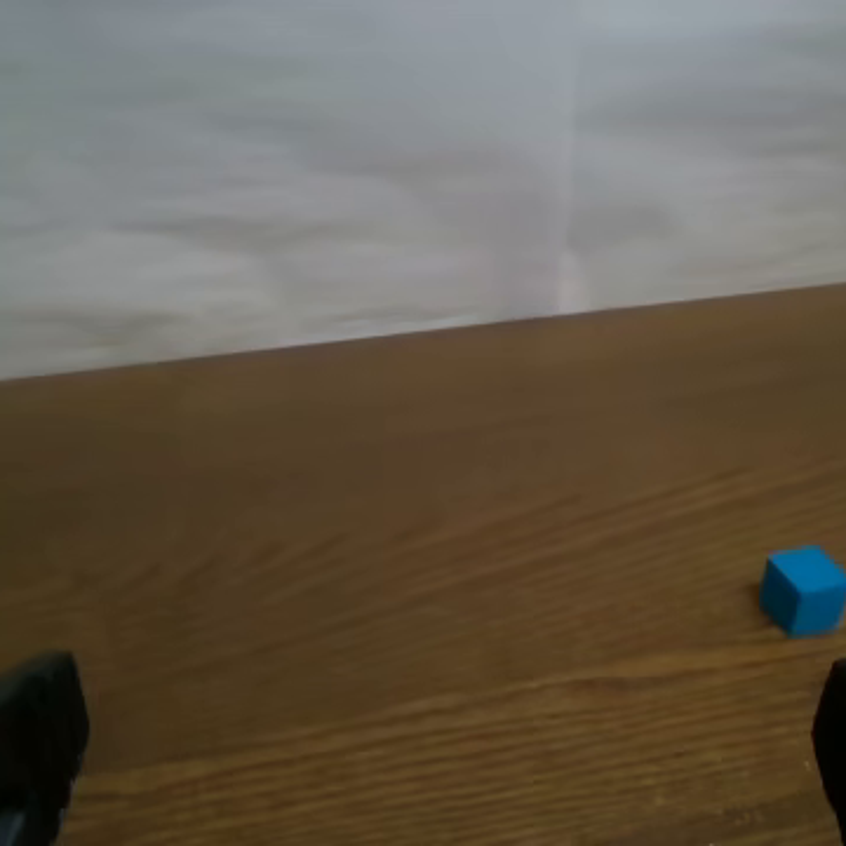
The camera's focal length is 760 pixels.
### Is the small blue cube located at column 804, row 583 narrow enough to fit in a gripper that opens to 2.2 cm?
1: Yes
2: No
2: No

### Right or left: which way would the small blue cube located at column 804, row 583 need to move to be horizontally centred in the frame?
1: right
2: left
2: left

